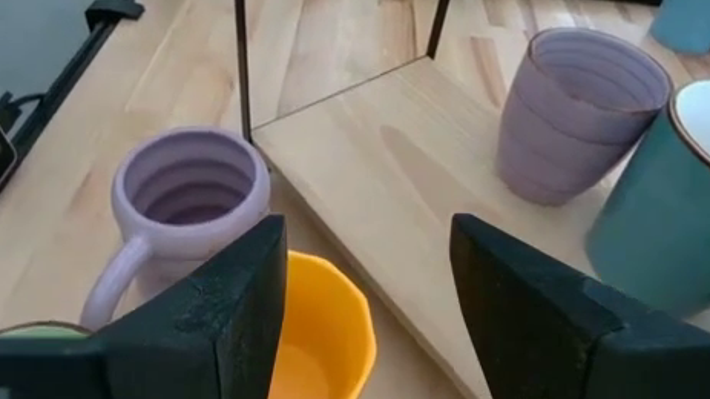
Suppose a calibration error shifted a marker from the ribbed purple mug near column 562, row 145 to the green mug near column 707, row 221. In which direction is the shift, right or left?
Right.
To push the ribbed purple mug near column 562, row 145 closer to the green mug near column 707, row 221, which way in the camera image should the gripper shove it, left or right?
Right.
